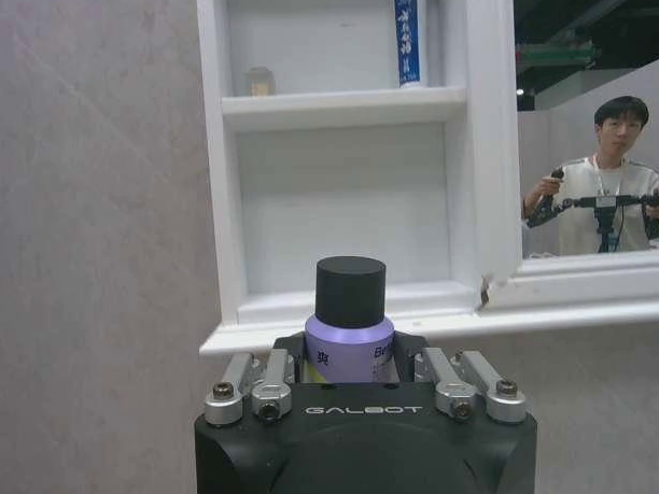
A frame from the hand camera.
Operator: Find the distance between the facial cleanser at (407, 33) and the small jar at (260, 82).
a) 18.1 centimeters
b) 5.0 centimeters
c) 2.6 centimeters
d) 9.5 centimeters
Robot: a) 18.1 centimeters
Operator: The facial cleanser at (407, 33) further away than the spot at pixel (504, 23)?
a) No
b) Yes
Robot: b) Yes
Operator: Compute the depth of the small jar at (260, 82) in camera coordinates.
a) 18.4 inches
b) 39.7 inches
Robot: a) 18.4 inches
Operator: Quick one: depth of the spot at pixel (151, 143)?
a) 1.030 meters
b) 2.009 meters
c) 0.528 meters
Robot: c) 0.528 meters
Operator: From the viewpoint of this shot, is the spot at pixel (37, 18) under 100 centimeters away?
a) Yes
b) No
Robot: a) Yes
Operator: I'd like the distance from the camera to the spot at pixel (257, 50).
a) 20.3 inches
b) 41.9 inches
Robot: a) 20.3 inches
